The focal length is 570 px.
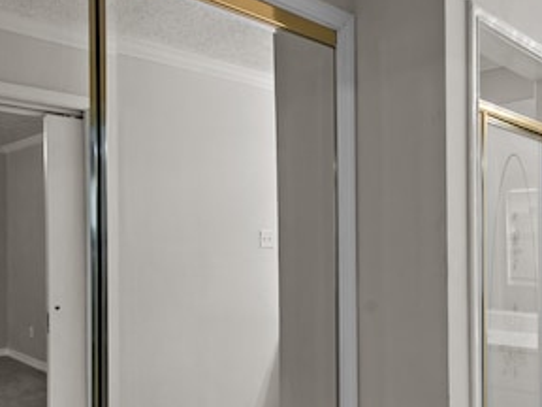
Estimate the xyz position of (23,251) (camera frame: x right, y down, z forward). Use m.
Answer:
(-0.60, 0.12, 1.49)

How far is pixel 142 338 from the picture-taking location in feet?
5.01

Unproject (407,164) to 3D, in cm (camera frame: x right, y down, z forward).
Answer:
(45, -12, 179)

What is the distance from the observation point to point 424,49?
1752mm

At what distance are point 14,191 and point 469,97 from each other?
52.1 inches

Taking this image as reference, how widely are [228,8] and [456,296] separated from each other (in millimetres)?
1099

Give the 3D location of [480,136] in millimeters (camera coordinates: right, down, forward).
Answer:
(757, -239, 1958)

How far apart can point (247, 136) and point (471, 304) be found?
89 cm

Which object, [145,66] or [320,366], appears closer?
[145,66]

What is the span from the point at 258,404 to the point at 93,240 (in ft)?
2.48

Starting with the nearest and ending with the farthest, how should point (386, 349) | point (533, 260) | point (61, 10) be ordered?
1. point (61, 10)
2. point (386, 349)
3. point (533, 260)

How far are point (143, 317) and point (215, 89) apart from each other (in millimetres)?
684

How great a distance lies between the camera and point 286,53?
73.5 inches

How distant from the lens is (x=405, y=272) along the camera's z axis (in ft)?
5.84

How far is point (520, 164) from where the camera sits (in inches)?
86.3

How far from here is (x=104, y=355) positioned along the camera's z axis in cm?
147

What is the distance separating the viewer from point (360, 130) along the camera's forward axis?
6.39ft

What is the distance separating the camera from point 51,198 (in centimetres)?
151

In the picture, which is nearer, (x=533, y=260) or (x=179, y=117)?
(x=179, y=117)

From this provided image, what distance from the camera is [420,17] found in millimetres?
1764

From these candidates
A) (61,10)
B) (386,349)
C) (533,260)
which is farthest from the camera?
(533,260)

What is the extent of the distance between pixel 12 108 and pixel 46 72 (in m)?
0.12
